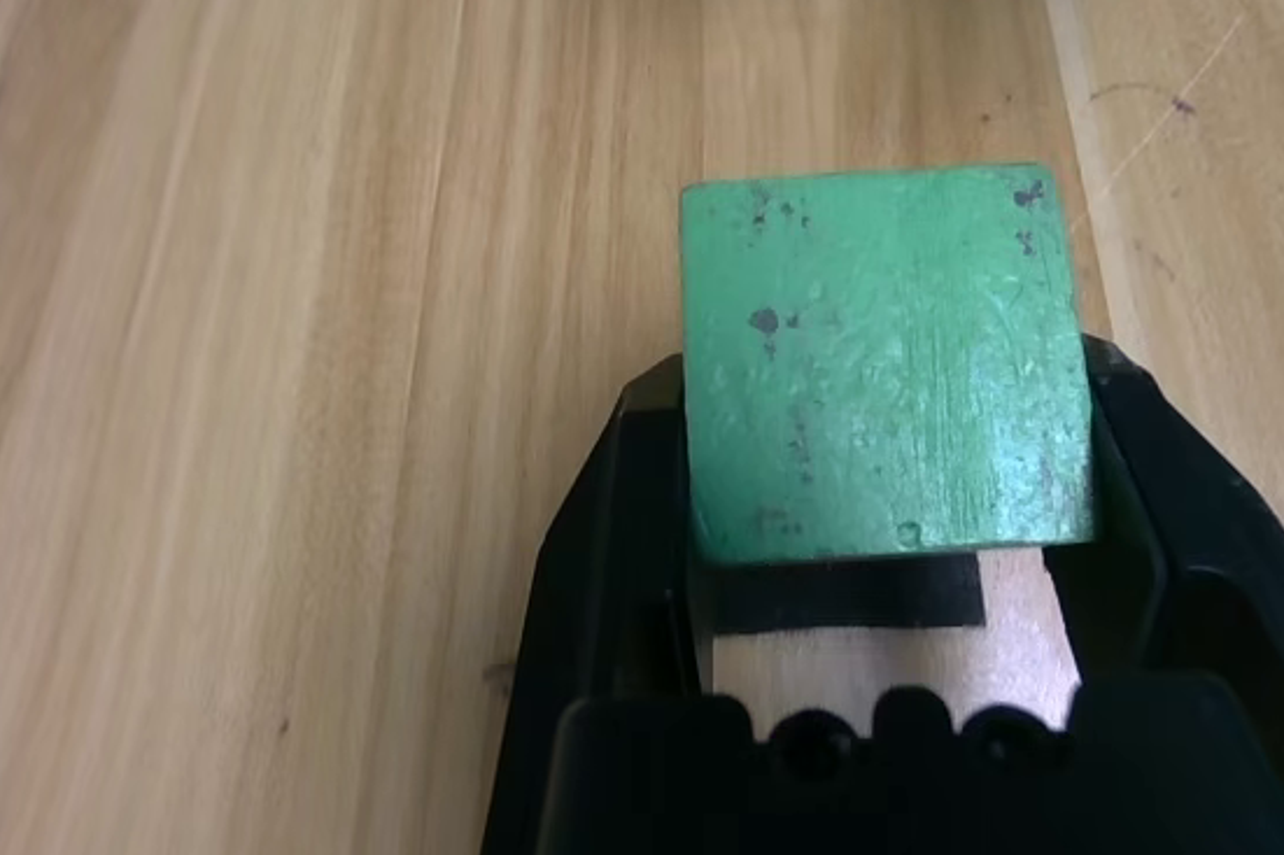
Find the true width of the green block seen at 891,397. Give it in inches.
1.6 inches
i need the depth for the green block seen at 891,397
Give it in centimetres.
9.6 centimetres
